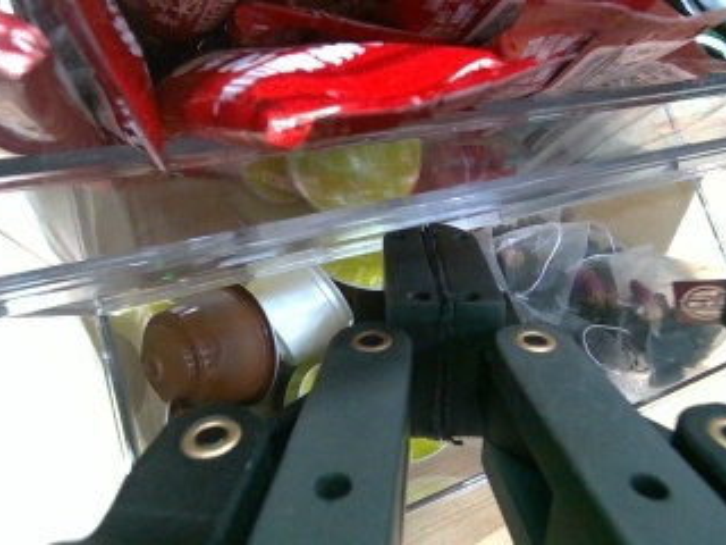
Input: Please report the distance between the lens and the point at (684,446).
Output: 57 millimeters
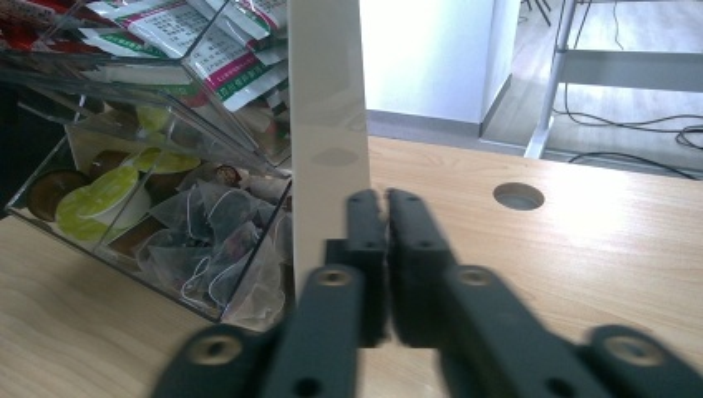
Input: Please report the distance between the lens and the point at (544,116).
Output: 1670 millimeters
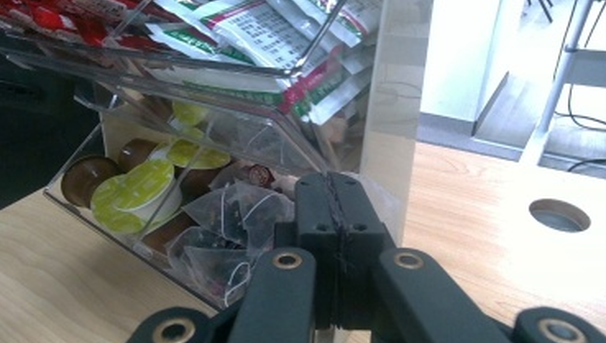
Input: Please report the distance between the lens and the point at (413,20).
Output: 186 millimeters
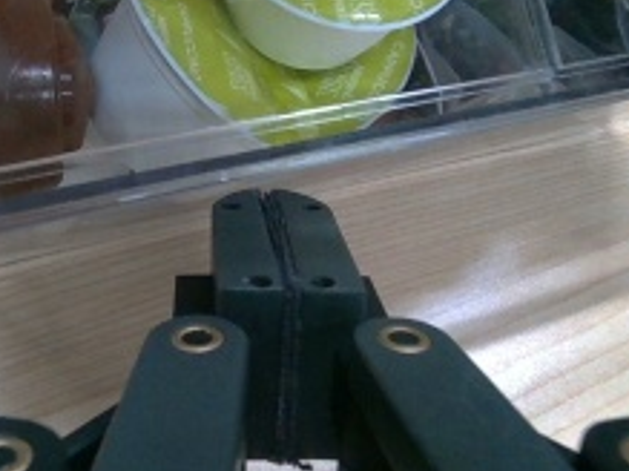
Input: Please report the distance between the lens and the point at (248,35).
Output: 122 millimeters
